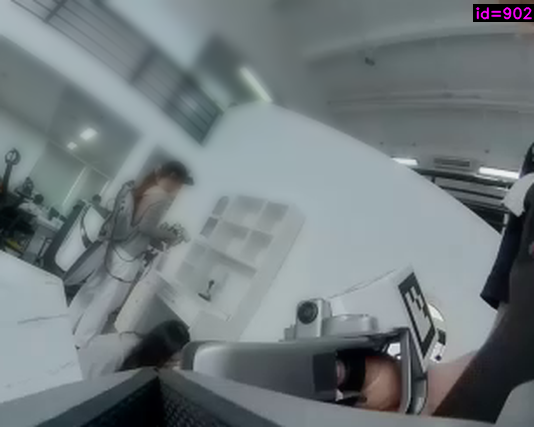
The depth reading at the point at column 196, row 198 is 11.6ft.
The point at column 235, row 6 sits 12.7ft from the camera.
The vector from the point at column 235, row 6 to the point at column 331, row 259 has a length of 13.7ft.
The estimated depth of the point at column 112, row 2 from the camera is 9.2ft.
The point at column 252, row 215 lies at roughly 8.6ft from the camera.
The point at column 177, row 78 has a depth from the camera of 12.6ft.
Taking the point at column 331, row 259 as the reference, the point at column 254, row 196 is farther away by 1.6ft.
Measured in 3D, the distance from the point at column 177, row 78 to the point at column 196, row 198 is 6.6ft.
